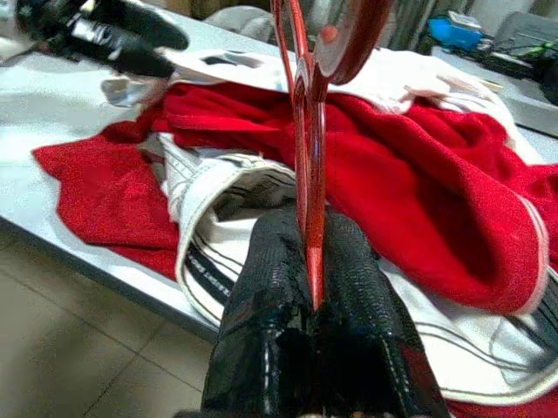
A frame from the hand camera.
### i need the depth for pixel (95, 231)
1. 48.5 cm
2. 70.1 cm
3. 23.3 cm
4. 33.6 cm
3

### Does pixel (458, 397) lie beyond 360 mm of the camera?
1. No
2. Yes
1

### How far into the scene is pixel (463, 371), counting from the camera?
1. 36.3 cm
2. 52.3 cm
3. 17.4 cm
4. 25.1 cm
3

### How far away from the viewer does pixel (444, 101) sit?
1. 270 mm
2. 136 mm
1

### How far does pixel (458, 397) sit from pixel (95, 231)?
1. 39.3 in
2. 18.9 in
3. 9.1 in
3

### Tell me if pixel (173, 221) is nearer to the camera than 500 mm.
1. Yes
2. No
1

